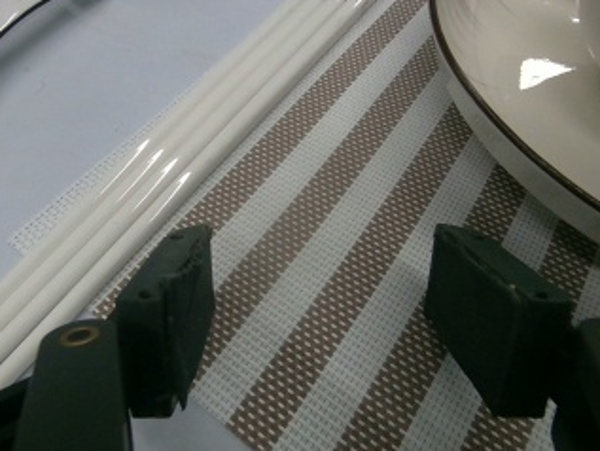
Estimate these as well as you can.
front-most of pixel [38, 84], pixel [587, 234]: pixel [587, 234]
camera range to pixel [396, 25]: 17 centimetres
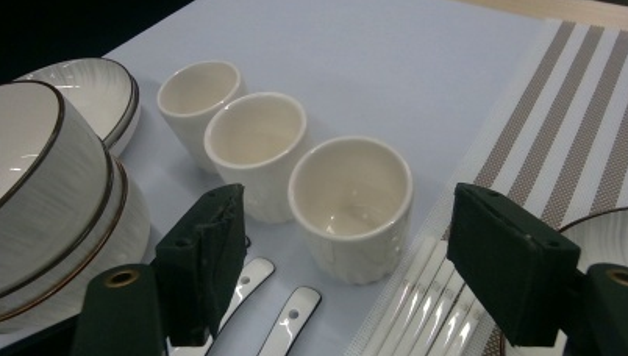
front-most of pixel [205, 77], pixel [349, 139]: pixel [349, 139]
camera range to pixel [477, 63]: 31 centimetres
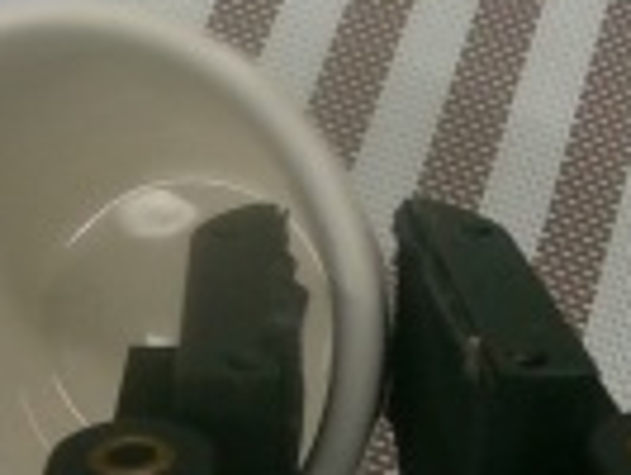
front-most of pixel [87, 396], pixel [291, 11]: pixel [87, 396]
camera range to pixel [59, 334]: 16 centimetres
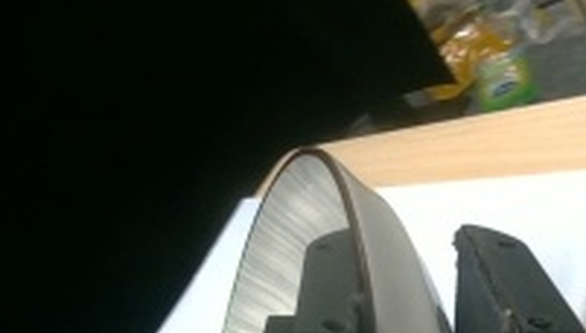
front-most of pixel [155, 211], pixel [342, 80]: pixel [155, 211]
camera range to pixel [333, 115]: 159 centimetres
